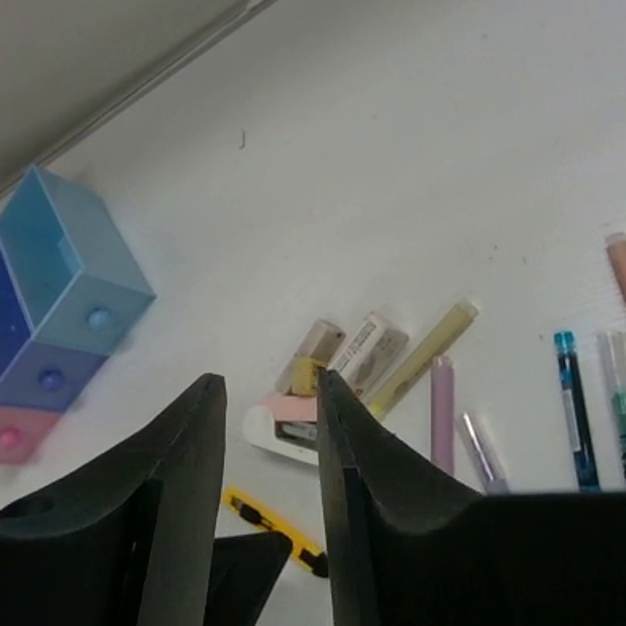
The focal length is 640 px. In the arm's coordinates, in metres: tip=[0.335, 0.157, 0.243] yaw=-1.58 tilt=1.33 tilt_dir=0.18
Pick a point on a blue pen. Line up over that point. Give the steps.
Blue pen: at (575, 412)
Spot straight below the gripper: (561, 474)
Error right in the picture ≈ 0.014 m
Error up in the picture ≈ 0.028 m
Picture right, in the arm's axes = (cos(yaw), sin(yaw)) = (cos(-1.58), sin(-1.58)) = (-0.009, -1.000)
Picture up, in the arm's axes = (-sin(yaw), cos(yaw)) = (1.000, -0.009)
Move = error right · picture right + error up · picture up = 0.014 · (-0.009, -1.000) + 0.028 · (1.000, -0.009) = (0.028, -0.014) m
Goal = tip + move = (0.335, 0.157) + (0.028, -0.014) = (0.363, 0.143) m
Length of the move = √(0.028² + (-0.014)²) = 0.031 m
Lined up already (within 0.02 m)? 0.031 ≥ 0.02, so no
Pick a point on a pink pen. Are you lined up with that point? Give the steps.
Pink pen: at (441, 364)
Spot straight below the gripper: (561, 474)
Error right in the picture ≈ -0.053 m
Error up in the picture ≈ 0.065 m
Picture right, in the arm's axes = (cos(yaw), sin(yaw)) = (cos(-1.58), sin(-1.58)) = (-0.009, -1.000)
Picture up, in the arm's axes = (-sin(yaw), cos(yaw)) = (1.000, -0.009)
Move = error right · picture right + error up · picture up = -0.053 · (-0.009, -1.000) + 0.065 · (1.000, -0.009) = (0.065, 0.052) m
Goal = tip + move = (0.335, 0.157) + (0.065, 0.052) = (0.400, 0.209) m
Length of the move = √(0.065² + 0.052²) = 0.083 m
Lined up (within 0.02 m)? 0.083 ≥ 0.02, so no
